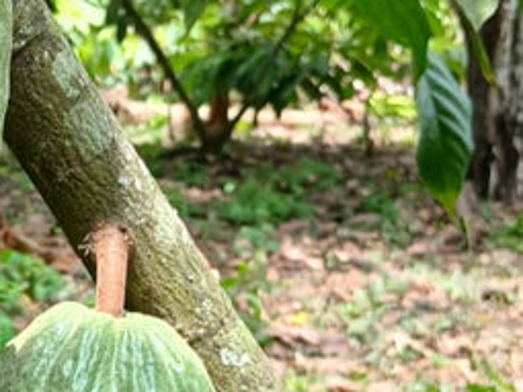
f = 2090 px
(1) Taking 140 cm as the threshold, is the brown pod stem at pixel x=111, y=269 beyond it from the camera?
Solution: no
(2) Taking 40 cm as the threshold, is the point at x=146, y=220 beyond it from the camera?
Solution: yes
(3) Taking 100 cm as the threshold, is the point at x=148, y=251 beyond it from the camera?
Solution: no
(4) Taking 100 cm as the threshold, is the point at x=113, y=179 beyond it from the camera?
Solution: no
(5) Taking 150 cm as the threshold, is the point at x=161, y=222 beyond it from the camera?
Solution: no
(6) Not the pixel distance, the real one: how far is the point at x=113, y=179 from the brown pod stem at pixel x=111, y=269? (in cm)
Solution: Straight line: 3.3 cm.
